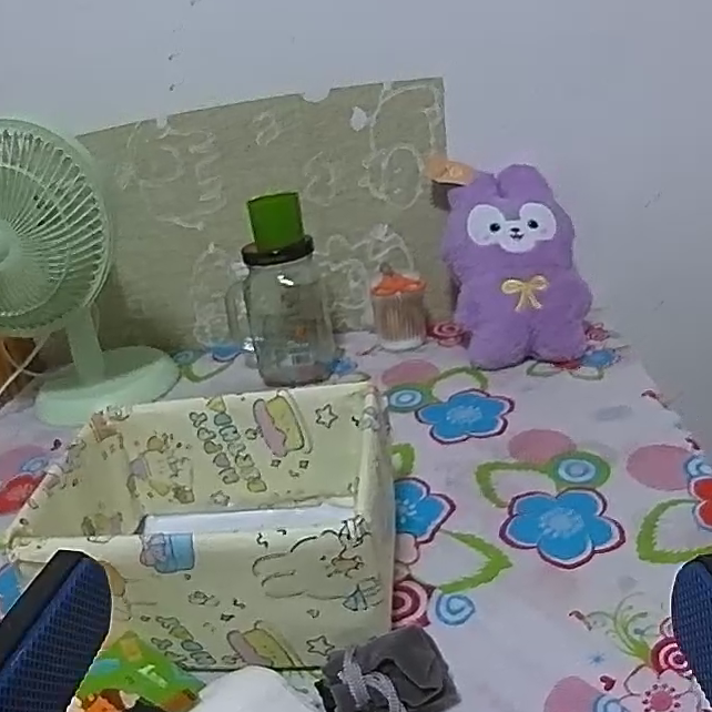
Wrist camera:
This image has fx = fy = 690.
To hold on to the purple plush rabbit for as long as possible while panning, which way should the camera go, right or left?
right
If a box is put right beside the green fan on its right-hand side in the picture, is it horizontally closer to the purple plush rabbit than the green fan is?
yes
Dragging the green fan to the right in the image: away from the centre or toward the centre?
toward the centre
